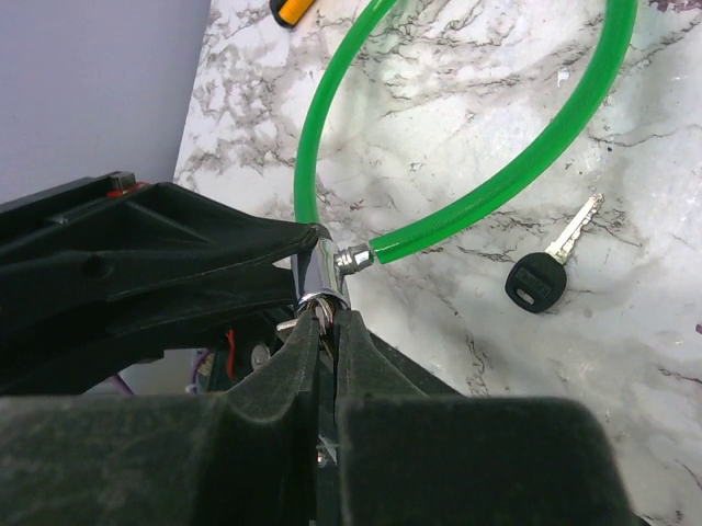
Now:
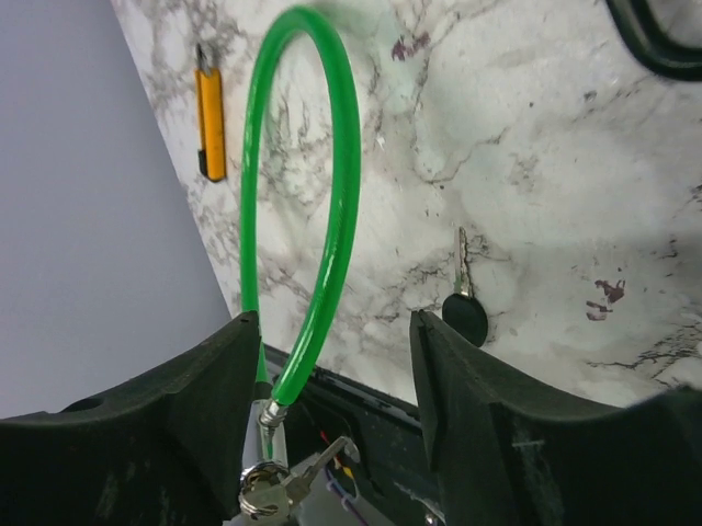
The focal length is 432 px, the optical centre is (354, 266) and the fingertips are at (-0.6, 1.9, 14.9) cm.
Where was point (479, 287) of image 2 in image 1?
[579, 258]
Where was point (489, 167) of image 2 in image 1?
[688, 152]
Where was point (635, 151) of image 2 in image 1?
out of view
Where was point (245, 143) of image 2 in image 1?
[368, 6]
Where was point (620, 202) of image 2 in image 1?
out of view
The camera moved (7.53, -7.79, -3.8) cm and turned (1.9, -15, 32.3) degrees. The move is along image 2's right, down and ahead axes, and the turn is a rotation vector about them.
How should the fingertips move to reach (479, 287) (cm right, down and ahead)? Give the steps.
Same point in image 1: (579, 258)
Lens distortion: small
Corrected for the turn = (579, 258) rotated by (-1.9, 15, -32.3) degrees = (695, 96)
Shift in x = 695 - 479 = 216 px
Pixels from centre = 695 - 354 = 341 px
Depth = (focal length * move right - pixels from centre * move ahead) / shift = (432 * 7.53 - 341 * (-3.8)) / 216 = (3252.96 - (-1295.8)) / 216 = 4548.76 / 216 = 21.1 cm
Right of the camera = (x - centre x) * depth / focal length = (479 - 354) * 21.1 / 432 = 6.1 cm
Down from the camera = (y - centre y) * depth / focal length = (287 - 266) * 21.1 / 432 = 1.0 cm
From the fingertips = (right, down, depth) - fingertips = (6.1, 1.0, 21.1) - (-0.6, 1.9, 14.9) = (6.7, -0.9, 6.2) cm
Between the fingers? no
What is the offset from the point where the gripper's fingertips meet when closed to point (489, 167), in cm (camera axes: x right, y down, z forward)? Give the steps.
Same point in image 1: (688, 152)
Lens distortion: small
Corrected for the turn = (688, 152) rotated by (-1.9, 15, -32.3) degrees = (751, -94)
Shift in x = 751 - 489 = 262 px
Pixels from centre = 751 - 354 = 397 px
Depth = (focal length * move right - pixels from centre * move ahead) / shift = (432 * 7.53 - 397 * (-3.8)) / 262 = (3252.96 - (-1508.6)) / 262 = 4761.56 / 262 = 18.2 cm
Right of the camera = (x - centre x) * depth / focal length = (489 - 354) * 18.2 / 432 = 5.7 cm
Down from the camera = (y - centre y) * depth / focal length = (167 - 266) * 18.2 / 432 = -4.2 cm
From the fingertips = (right, down, depth) - fingertips = (5.7, -4.2, 18.2) - (-0.6, 1.9, 14.9) = (6.3, -6.1, 3.3) cm
Between the fingers? no
